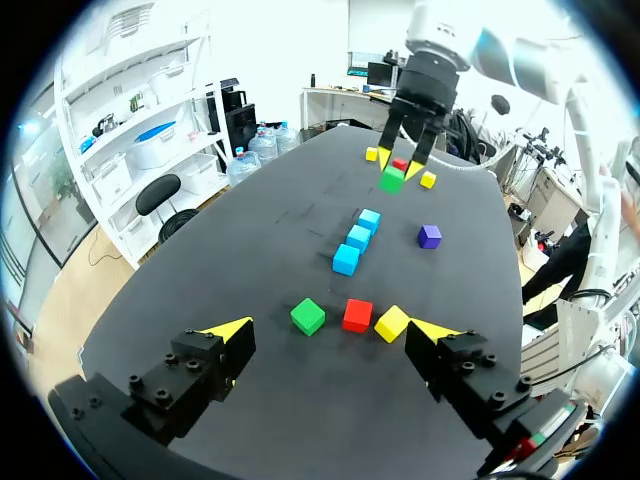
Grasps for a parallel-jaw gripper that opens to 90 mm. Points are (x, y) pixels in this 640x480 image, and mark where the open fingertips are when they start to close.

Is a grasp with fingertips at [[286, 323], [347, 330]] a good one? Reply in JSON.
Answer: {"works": false, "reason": "blocked"}

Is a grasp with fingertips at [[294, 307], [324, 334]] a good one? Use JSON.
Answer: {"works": true}

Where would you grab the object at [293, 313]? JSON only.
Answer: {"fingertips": [[294, 336], [322, 305]]}

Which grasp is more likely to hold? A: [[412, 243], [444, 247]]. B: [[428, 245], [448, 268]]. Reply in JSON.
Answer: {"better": "A", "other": "finger_hits_object"}

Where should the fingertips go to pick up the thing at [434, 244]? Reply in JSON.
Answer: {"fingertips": [[415, 249], [443, 238]]}

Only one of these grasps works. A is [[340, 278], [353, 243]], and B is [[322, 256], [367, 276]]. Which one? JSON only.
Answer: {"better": "B", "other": "blocked"}

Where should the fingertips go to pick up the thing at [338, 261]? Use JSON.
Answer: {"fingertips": [[329, 258], [362, 269]]}

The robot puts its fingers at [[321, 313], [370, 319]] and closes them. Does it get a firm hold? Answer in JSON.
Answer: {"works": false, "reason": "blocked"}

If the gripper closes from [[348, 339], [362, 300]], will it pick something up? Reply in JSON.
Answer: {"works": true}

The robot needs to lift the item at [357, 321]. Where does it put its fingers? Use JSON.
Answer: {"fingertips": [[349, 296], [358, 344]]}

